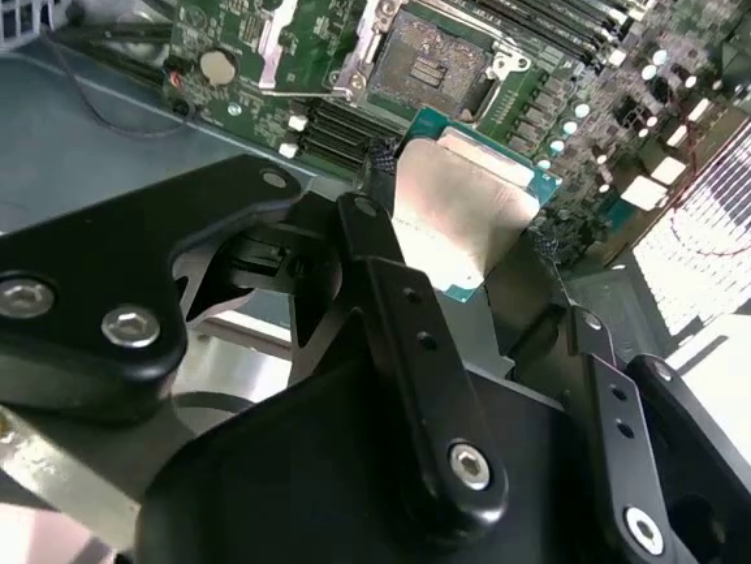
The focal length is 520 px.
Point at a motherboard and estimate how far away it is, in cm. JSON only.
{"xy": [573, 50], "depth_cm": 29.0}
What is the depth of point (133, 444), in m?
0.060
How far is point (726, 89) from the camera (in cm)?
29.0
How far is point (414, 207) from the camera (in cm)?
14.7
